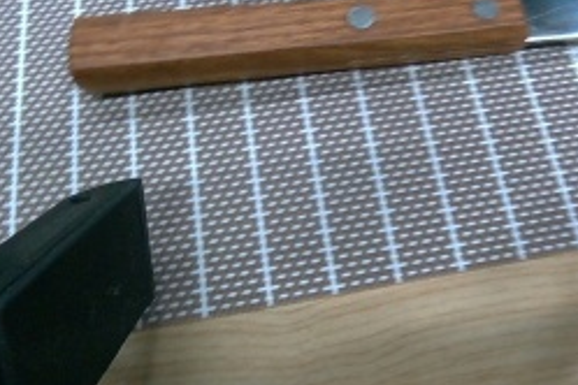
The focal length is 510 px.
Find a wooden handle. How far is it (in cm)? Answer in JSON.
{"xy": [142, 49], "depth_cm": 10.1}
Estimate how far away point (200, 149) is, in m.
0.11
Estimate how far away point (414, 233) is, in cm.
10.1
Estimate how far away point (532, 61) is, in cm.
11.5
